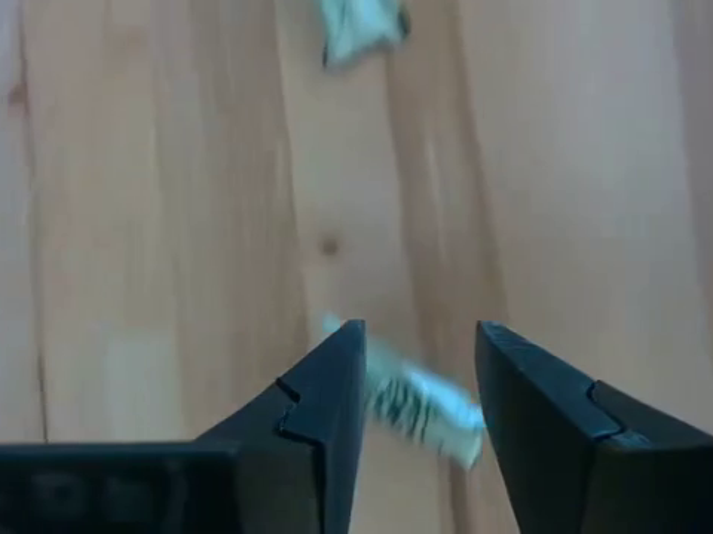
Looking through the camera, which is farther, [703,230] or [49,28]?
[49,28]

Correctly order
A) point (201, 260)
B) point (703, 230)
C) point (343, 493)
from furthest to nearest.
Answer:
point (201, 260) → point (703, 230) → point (343, 493)

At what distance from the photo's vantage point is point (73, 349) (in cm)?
16.3

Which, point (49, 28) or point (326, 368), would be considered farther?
point (49, 28)

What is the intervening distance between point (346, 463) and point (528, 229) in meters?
0.085

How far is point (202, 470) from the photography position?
0.035 meters

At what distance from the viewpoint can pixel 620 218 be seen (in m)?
0.128

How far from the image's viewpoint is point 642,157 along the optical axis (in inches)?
4.99

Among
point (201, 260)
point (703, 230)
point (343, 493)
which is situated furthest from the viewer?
point (201, 260)

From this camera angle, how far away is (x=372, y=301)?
0.466 ft

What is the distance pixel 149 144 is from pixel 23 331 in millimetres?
76

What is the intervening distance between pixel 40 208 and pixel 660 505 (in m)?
0.185

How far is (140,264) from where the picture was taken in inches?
6.21

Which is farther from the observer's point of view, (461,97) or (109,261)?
(109,261)

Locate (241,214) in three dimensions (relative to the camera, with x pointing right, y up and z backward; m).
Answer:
(-0.035, 0.016, -0.151)

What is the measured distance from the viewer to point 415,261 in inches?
5.50

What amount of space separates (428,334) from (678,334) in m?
0.067

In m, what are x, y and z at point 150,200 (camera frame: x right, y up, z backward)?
(-0.065, 0.021, -0.157)

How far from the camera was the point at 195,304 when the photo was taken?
0.505 ft

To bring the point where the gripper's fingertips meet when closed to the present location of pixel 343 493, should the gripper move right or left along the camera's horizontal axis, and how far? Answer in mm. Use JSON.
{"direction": "left", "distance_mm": 19}

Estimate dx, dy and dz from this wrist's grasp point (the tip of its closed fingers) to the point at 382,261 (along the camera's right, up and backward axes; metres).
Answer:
(-0.009, 0.020, -0.033)

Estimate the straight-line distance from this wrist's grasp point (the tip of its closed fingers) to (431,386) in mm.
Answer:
28

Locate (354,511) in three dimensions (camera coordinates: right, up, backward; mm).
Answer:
(-1, -72, -143)

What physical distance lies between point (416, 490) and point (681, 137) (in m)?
0.123

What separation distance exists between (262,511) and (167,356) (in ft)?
0.426

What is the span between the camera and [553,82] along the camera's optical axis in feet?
0.433

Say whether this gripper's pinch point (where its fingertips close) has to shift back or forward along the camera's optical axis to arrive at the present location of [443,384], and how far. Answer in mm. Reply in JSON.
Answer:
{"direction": "forward", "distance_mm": 26}
